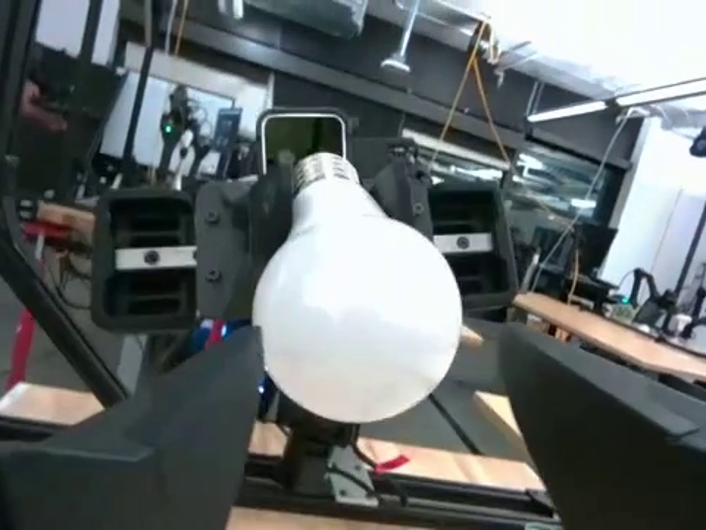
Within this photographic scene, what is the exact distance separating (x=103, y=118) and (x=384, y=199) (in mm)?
3133

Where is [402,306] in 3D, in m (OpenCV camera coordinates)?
(0.012, 0.010, 0.116)

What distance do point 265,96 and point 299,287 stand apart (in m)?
4.494

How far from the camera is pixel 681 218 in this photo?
14.155ft

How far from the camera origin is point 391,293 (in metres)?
0.116

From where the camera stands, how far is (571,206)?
193.42 inches

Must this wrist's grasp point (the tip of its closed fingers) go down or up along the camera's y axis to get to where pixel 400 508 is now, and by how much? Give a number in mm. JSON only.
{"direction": "down", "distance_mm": 257}

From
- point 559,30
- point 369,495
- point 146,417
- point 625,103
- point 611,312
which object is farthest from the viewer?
point 625,103

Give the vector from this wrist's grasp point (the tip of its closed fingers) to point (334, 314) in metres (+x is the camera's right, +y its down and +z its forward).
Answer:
(-0.014, -0.006, 0.007)

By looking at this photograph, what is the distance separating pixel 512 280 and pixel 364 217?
4.81 inches

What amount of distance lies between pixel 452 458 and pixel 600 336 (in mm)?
2282

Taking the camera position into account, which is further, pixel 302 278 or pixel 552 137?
pixel 552 137

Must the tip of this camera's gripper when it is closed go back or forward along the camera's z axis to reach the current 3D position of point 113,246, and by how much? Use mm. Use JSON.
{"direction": "forward", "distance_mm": 90}

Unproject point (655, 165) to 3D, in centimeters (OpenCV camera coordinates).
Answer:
(286.4, -94.1, 452.7)

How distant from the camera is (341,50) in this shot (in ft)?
14.293

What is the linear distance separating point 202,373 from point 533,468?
84.1 cm

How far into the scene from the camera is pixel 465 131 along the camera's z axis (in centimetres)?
466.0

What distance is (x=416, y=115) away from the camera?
14.965 ft

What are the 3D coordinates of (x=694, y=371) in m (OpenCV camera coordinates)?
(1.668, 0.520, 2.337)

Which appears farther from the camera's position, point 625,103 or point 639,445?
point 625,103

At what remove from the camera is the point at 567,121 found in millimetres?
4751

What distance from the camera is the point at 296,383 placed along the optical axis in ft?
0.403

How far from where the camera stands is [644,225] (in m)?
4.421

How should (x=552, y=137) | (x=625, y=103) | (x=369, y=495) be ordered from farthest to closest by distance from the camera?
(x=552, y=137) → (x=625, y=103) → (x=369, y=495)

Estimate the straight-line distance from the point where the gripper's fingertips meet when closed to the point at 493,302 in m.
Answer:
0.125

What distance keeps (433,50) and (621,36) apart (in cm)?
159.2

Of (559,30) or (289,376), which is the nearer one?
(289,376)
